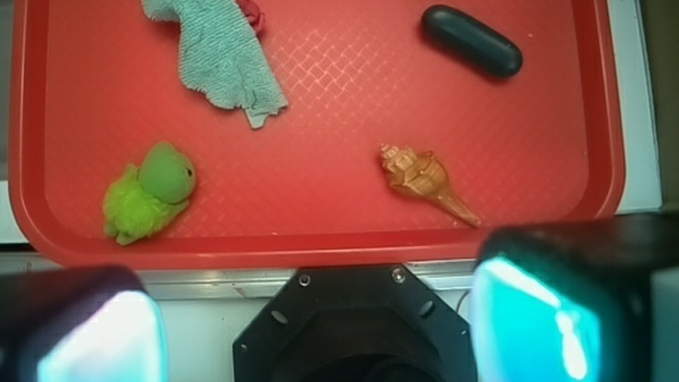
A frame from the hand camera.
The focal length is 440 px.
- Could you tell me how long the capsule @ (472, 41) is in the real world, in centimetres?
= 7.2
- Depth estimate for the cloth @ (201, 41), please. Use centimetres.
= 25.6
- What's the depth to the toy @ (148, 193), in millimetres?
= 265
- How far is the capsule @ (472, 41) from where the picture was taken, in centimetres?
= 28.2
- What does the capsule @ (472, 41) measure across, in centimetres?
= 2.8
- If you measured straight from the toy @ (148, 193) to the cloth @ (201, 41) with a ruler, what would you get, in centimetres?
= 9.8
